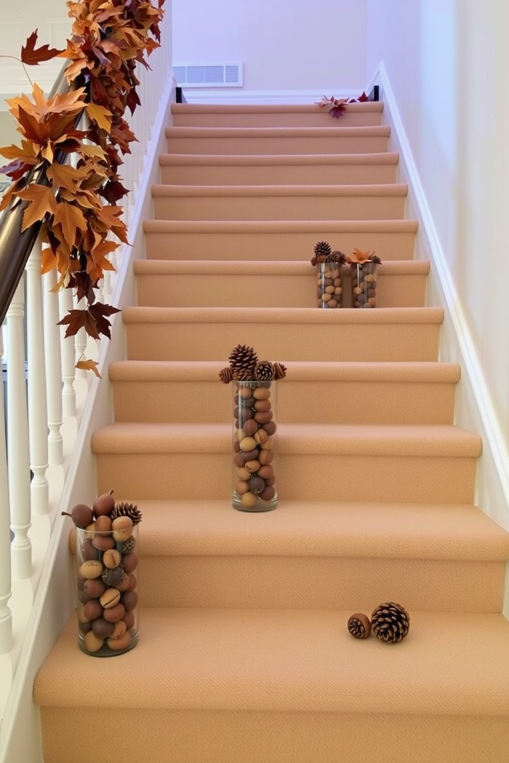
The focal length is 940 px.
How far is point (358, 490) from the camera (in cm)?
235.1
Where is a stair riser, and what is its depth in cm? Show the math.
Position in the image: (291, 476)
Endpoints: (99, 473), (471, 479)
Size in the image = sqrt((471 - 99)^2 + (479 - 473)^2) = 372 px
Actual size: about 93.2 cm
Depth = focal length * actual size / size in the image = 940 * 93.2 / 372 = 235.5 cm
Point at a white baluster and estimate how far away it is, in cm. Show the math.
Position in the image: (18, 439)
Endpoints: (20, 281), (20, 578)
Size in the image = 578 - 281 = 297 px
Actual size: about 61.5 cm
Depth = focal length * actual size / size in the image = 940 * 61.5 / 297 = 194.6 cm
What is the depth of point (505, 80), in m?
2.26
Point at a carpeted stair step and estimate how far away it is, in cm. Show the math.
Position in the image: (299, 461)
Endpoints: (98, 459), (476, 461)
Size in the image = sqrt((476 - 98)^2 + (461 - 459)^2) = 378 px
Actual size: about 94.7 cm
Depth = focal length * actual size / size in the image = 940 * 94.7 / 378 = 235.5 cm
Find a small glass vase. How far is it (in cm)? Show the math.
Position in the image: (108, 590)
Endpoints: (104, 517), (106, 656)
Size in the image = sqrt((106 - 104)^2 + (656 - 517)^2) = 139 px
Actual size: about 28.5 cm
Depth = focal length * actual size / size in the image = 940 * 28.5 / 139 = 192.7 cm
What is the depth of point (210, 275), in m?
2.98
